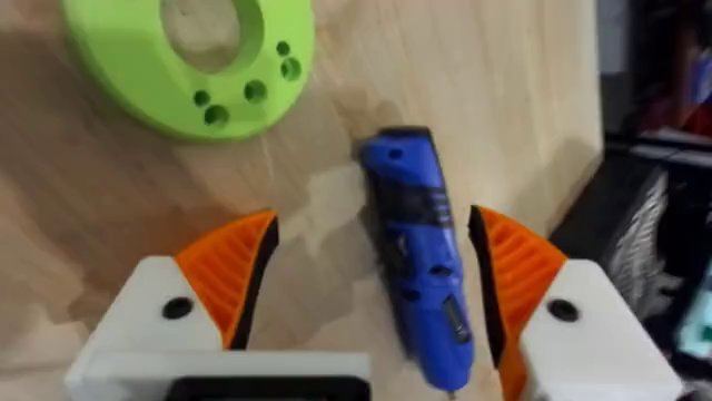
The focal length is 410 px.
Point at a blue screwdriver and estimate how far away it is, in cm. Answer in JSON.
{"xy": [417, 256], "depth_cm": 24.0}
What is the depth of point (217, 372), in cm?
10.8
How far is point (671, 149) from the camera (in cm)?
213.1
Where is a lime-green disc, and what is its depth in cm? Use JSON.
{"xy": [187, 70], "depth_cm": 14.4}
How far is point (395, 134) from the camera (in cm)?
22.1
